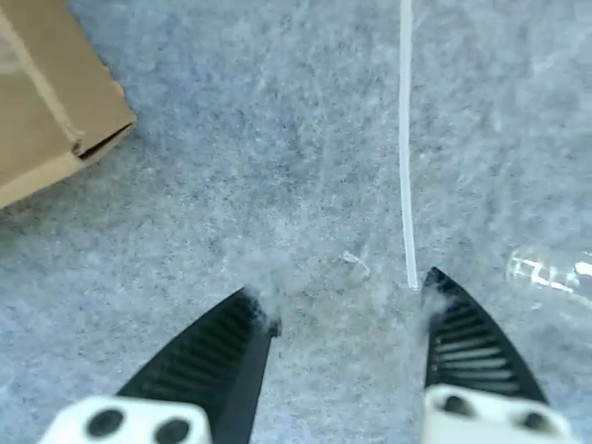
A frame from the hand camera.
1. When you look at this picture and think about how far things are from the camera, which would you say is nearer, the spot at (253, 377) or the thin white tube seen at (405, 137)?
The spot at (253, 377)
